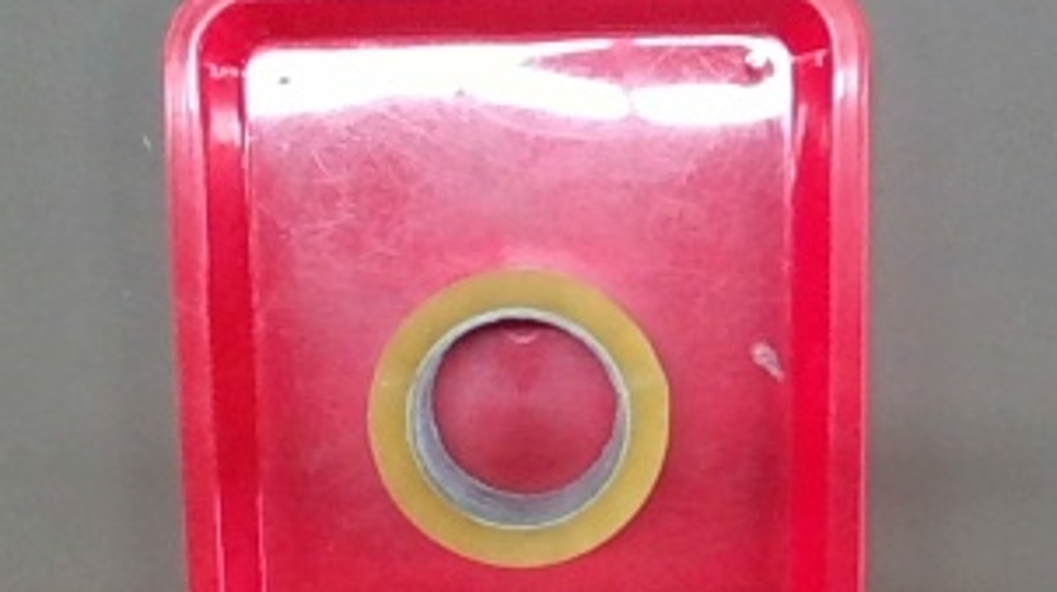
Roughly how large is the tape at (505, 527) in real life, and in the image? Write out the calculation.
Real size: about 11.0 cm
Edges: (369, 418), (666, 418)
Size in pixels = 666 - 369 = 297 px
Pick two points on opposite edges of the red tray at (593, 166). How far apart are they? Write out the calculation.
Real size: about 26.2 cm
Edges: (182, 393), (861, 380)
Size in pixels = sqrt((861 - 182)^2 + (393 - 380)^2) = 679 px
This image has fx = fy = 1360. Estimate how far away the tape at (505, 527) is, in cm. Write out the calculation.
Distance from the camera = focal length * real size / size in pixels = 1360 * 11.0 / 297 = 50.4 cm
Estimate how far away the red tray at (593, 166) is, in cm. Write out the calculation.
Distance from the camera = focal length * real size / size in pixels = 1360 * 26.2 / 679 = 52.5 cm
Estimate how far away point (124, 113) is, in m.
0.542
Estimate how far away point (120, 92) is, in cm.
54.1
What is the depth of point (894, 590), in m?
0.559
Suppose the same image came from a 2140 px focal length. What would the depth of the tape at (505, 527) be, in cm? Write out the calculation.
Distance from the camera = focal length * real size / size in pixels = 2140 * 11.0 / 297 = 79.3 cm
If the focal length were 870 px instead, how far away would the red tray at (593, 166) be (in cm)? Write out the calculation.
Distance from the camera = focal length * real size / size in pixels = 870 * 26.2 / 679 = 33.6 cm
